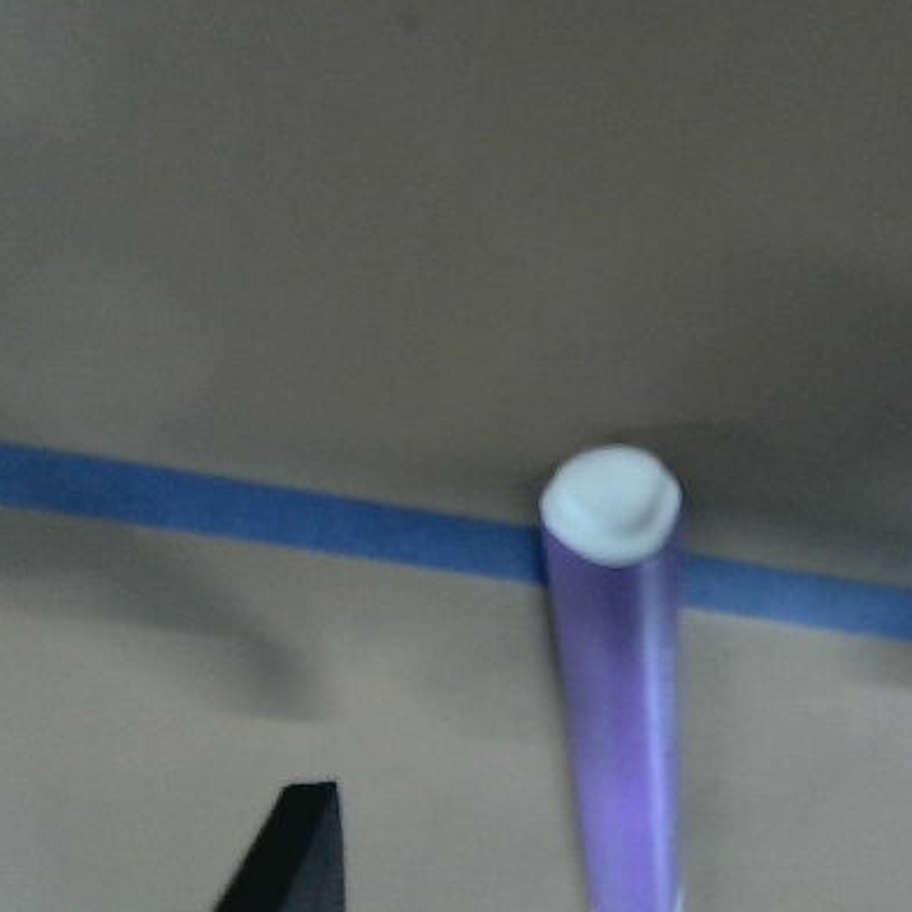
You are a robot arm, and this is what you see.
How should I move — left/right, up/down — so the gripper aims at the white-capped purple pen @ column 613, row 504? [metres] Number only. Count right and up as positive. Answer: (-0.010, 0.049)
